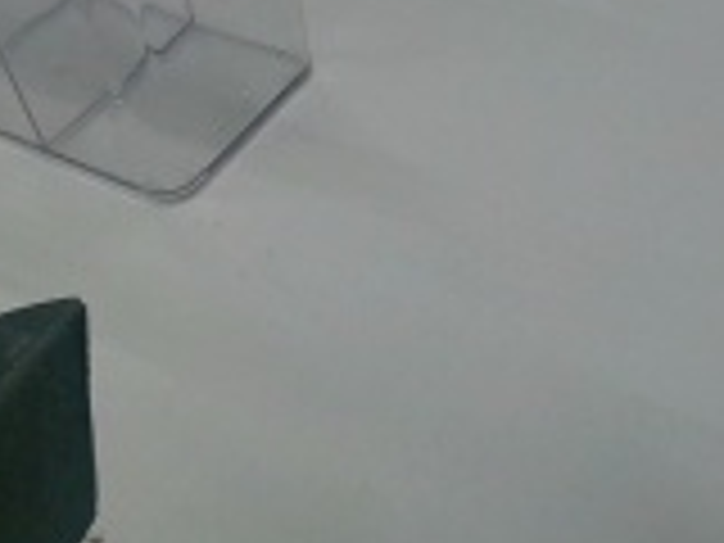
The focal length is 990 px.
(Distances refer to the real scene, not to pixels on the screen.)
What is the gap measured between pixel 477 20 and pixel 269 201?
82mm

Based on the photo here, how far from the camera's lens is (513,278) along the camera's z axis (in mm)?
204

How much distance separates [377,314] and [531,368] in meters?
0.033

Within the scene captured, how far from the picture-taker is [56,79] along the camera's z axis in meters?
0.213

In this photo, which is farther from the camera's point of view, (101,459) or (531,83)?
(531,83)

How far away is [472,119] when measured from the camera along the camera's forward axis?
9.37 inches

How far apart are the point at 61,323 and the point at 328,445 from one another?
10.1 centimetres

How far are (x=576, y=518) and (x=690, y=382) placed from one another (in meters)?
0.036

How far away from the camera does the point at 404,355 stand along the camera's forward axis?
0.636 ft

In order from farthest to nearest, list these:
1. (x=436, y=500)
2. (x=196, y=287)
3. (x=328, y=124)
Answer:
(x=328, y=124) → (x=196, y=287) → (x=436, y=500)

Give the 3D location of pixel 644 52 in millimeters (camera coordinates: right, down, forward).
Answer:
(71, -55, 248)

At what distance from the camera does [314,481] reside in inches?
6.97

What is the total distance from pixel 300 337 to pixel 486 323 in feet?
0.123

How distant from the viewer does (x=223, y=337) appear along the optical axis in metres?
0.201

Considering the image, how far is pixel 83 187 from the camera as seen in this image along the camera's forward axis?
23.6cm

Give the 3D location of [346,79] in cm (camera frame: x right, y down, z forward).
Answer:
(-0.4, -4.9, 25.3)

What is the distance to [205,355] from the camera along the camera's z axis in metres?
0.199

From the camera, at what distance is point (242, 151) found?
239 mm

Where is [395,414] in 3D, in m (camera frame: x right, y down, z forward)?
(0.006, 0.027, 0.185)

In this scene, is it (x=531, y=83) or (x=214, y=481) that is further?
(x=531, y=83)

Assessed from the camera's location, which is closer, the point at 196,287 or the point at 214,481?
the point at 214,481

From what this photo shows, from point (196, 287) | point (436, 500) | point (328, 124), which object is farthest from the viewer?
point (328, 124)

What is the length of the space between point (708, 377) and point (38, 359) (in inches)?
5.43
